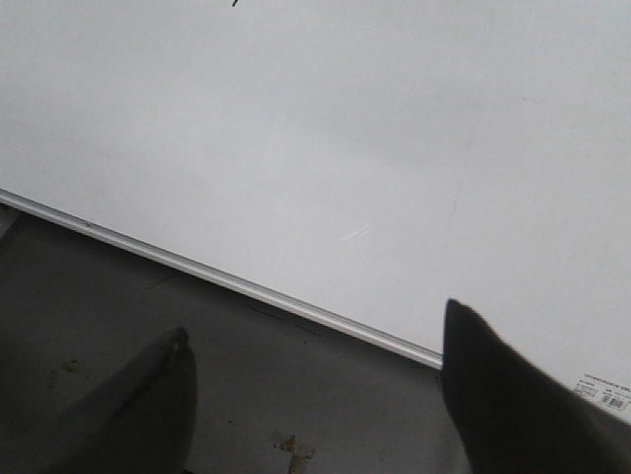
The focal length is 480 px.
(1) Estimate the camera's range to the whiteboard at pixel column 325, row 138. In centimeters, please.
Solution: 40.3
(2) What distance separates the small scrap at pixel column 297, row 449 from the camera in centimeters?
Solution: 107.7
(3) What's the z-distance of the spot at column 365, row 65 from the camera in centimeters?
Solution: 36.5
(4) what is the distance from camera to the spot at column 116, row 353 minus the distance to the spot at column 210, row 80
In centimeters, please.
Solution: 76.9
(5) Judging from the image, how far is the small scrap at pixel column 297, row 449 from the whiteboard at pixel column 325, row 138 in centimeters?
Solution: 88.1
(6) Estimate the camera's range to the spot at column 245, row 33. In centimeters, please.
Solution: 38.4
